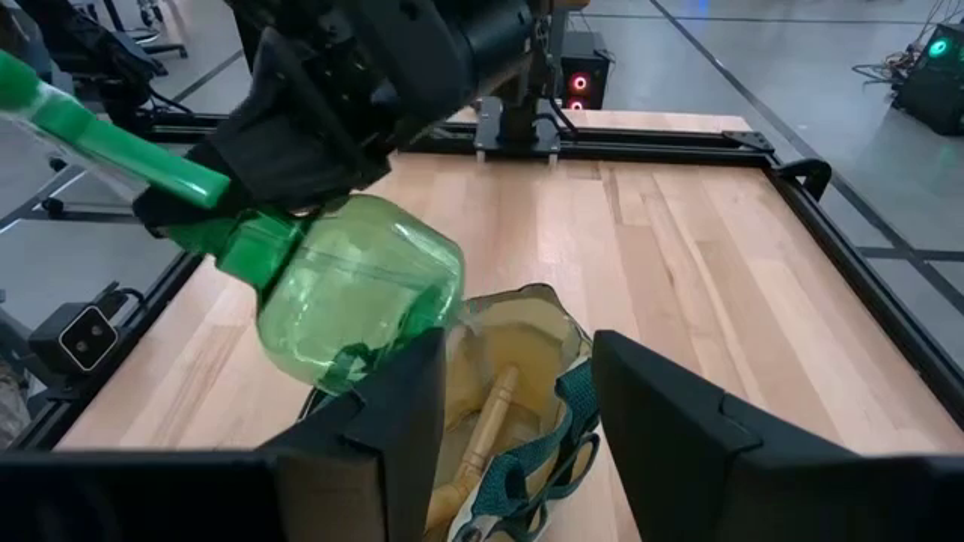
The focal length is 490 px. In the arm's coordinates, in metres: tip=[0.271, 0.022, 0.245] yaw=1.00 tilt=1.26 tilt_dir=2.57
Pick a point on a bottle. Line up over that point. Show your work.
Bottle: at (354, 301)
Where the gripper would land: below the image
Gap right in the image ≈ -0.055 m
Gap up in the image ≈ 0.052 m
Image right, in the arm's axes = (cos(yaw), sin(yaw)) = (cos(1.00), sin(1.00)) = (0.540, 0.841)
Image up, in the arm's axes = (-sin(yaw), cos(yaw)) = (-0.841, 0.540)
Move = gap right × image right + gap up × image up = -0.055 × (0.540, 0.841) + 0.052 × (-0.841, 0.540) = (-0.073, -0.018) m
Goal = tip + move = (0.271, 0.022) + (-0.073, -0.018) = (0.198, 0.004) m
Length of the move = √((-0.073)² + (-0.018)²) = 0.075 m
Lined up to begin with (within 0.02 m)? 0.075 ≥ 0.02, so no
